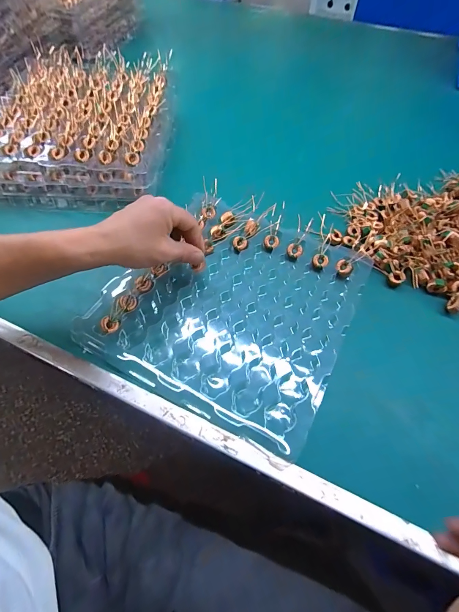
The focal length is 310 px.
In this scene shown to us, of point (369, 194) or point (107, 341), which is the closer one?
point (107, 341)

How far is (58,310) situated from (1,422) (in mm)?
857

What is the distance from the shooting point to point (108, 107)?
1.687ft

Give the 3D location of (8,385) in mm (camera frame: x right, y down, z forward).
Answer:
(-741, 266, 1028)

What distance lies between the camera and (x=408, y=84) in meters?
0.89

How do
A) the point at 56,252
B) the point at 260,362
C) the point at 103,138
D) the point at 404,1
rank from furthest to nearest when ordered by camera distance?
the point at 404,1 → the point at 103,138 → the point at 260,362 → the point at 56,252

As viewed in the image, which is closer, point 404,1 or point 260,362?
point 260,362

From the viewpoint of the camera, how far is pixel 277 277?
41.3 centimetres

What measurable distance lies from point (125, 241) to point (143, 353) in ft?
0.41

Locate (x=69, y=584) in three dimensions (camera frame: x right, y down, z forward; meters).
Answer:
(-0.153, 0.266, 0.293)

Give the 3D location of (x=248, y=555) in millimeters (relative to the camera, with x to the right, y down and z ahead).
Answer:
(21, 274, 337)

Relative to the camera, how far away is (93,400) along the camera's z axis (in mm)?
1007

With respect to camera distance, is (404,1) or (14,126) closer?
(14,126)

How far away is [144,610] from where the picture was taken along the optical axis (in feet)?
0.99

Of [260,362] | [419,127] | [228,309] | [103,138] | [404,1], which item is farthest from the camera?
[404,1]

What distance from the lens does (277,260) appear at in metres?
0.43

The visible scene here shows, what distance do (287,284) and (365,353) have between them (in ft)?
0.42

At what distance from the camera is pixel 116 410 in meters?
0.99

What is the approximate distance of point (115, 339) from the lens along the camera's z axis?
35.7cm

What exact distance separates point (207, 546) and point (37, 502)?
8.28 inches

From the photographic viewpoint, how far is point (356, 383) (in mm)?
353

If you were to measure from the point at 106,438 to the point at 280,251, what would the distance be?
0.85 m

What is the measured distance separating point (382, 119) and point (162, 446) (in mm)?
1231
